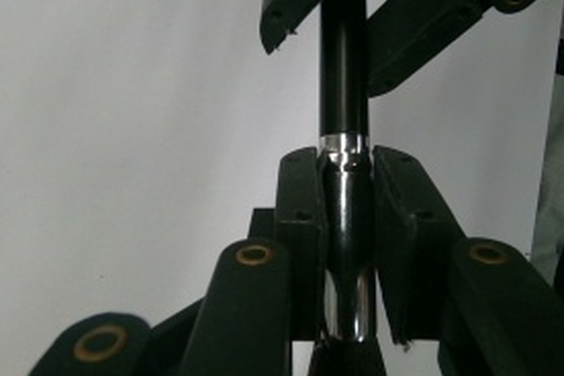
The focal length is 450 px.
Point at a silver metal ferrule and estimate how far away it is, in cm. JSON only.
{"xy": [350, 276], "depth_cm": 8.6}
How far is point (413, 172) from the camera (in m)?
0.09
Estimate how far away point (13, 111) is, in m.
0.21
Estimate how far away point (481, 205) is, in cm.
20.9
